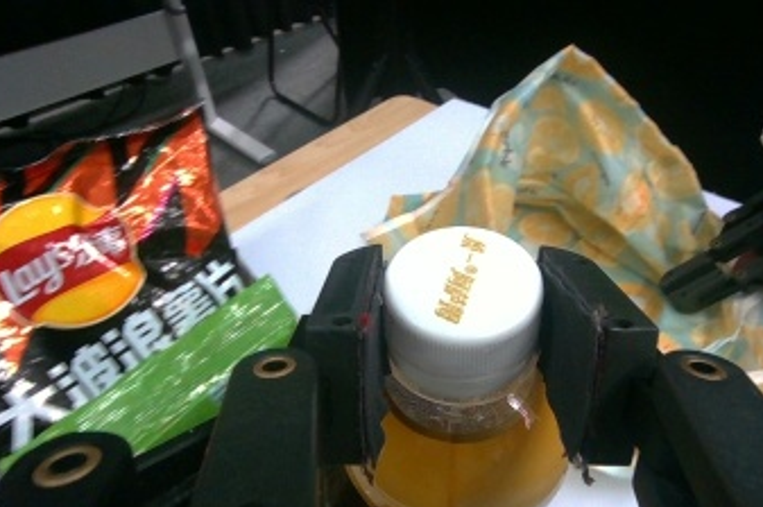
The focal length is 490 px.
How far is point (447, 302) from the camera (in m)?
0.091
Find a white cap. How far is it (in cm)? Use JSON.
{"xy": [460, 299], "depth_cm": 9.2}
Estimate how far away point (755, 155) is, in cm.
109.9
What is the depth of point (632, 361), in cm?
7.4
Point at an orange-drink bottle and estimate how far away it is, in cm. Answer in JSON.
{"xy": [467, 453], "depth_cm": 10.0}
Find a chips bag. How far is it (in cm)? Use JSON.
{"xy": [82, 295], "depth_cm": 19.7}
